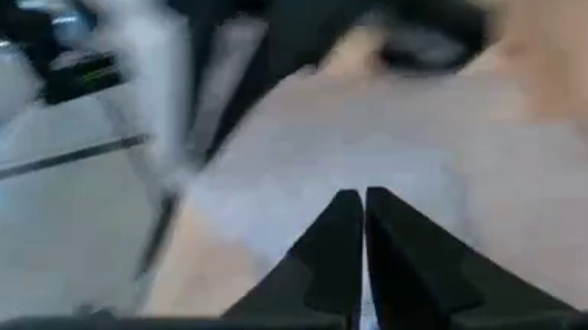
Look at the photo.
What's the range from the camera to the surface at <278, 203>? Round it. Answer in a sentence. That's 14 inches.
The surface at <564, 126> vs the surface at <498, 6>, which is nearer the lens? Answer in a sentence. The surface at <564, 126> is closer to the camera.
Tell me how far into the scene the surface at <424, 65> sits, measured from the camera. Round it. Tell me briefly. Approximately 8 inches.
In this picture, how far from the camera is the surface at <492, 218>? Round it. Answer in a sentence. The surface at <492, 218> sits about 11 inches away.
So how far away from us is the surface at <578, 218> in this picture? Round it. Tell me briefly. 11 inches or so.
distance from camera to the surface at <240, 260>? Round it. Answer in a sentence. The surface at <240, 260> sits about 13 inches away.
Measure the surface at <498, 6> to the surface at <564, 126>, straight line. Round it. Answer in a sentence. I'd say 7 inches.
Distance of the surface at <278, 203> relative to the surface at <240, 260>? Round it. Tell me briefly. approx 2 inches
